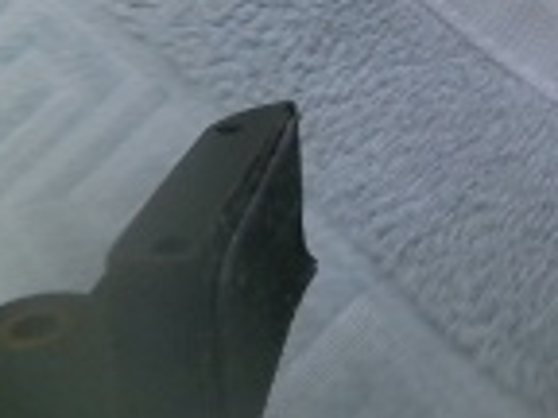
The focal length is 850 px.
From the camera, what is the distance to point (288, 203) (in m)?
0.094

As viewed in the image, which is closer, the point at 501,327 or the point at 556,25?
the point at 501,327

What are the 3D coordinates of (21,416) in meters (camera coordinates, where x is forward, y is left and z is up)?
(0.061, 0.016, -0.013)

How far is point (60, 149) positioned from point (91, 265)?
34 mm

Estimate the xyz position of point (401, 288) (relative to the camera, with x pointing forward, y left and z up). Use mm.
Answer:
(110, -16, -10)

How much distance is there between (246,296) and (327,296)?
0.119ft

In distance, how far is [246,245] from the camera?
0.078 metres

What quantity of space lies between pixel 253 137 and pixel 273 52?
0.213 ft

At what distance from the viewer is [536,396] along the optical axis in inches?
4.56

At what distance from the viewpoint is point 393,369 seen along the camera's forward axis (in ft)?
0.342

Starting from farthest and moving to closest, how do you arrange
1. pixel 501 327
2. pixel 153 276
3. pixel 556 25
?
pixel 556 25
pixel 501 327
pixel 153 276

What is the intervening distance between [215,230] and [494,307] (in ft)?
0.149

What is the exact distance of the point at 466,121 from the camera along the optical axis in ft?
0.414

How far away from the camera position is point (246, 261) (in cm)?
7.8

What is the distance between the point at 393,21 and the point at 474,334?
0.066 m

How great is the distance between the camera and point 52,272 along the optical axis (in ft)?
0.440

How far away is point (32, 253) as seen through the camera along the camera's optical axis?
0.139 meters

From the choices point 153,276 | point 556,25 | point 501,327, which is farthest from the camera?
point 556,25

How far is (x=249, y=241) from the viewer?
8.0 cm

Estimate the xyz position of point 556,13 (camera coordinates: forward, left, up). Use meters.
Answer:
(0.138, -0.048, 0.034)

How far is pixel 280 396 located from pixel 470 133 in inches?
1.85

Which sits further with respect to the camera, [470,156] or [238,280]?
[470,156]

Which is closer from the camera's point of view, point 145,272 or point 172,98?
point 145,272
